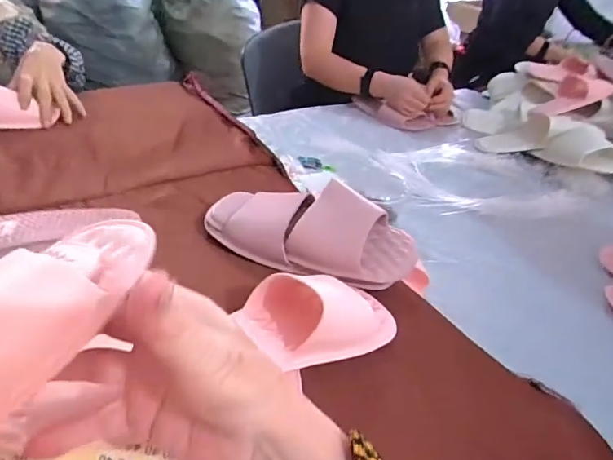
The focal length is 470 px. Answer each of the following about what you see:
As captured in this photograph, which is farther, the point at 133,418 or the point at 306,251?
the point at 306,251

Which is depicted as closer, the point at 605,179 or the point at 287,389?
the point at 287,389

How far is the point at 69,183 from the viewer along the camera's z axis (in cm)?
63.6

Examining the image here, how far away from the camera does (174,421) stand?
0.241 metres

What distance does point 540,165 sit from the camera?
101.8 centimetres

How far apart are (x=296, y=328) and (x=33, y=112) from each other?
627 millimetres

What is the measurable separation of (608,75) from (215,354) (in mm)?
1410

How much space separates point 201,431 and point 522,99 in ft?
4.329

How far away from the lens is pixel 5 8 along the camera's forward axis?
961 mm

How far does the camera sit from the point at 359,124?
116.7cm

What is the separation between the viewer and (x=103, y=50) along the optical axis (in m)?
2.411

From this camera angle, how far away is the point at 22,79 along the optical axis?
29.55 inches

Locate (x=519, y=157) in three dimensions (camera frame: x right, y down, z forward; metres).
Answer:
(0.485, -0.166, 1.067)

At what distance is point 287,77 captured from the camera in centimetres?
144.4

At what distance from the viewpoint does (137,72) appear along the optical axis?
101.91 inches

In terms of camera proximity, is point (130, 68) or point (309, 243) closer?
point (309, 243)

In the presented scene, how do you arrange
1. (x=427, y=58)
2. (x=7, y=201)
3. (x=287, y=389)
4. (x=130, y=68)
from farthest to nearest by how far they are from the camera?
(x=130, y=68)
(x=427, y=58)
(x=7, y=201)
(x=287, y=389)

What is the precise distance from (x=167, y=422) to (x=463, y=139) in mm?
1106

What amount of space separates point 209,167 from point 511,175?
63.8cm

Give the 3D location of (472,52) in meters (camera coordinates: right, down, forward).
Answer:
(0.727, -0.777, 2.053)

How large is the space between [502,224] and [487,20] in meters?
1.518

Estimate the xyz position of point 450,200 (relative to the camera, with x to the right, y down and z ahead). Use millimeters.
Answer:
(269, -56, 876)

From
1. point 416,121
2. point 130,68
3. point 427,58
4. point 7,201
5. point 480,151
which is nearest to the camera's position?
point 7,201
